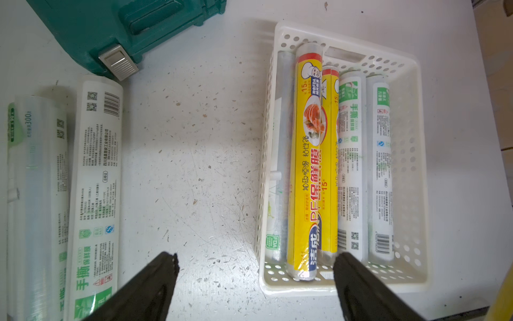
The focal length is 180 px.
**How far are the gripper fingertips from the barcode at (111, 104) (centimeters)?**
My estimate: 26.5 centimeters.

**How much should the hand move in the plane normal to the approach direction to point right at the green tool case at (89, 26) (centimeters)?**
It's 21.1 centimeters to the left and 12.8 centimeters up.

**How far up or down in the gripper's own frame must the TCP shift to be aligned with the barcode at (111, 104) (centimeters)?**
In gripper coordinates, the vertical correction needed to align with the barcode at (111, 104) is 4.3 centimeters up.

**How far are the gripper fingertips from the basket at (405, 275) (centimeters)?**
My estimate: 29.6 centimeters.

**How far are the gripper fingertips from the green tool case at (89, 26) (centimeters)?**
My estimate: 32.6 centimeters.

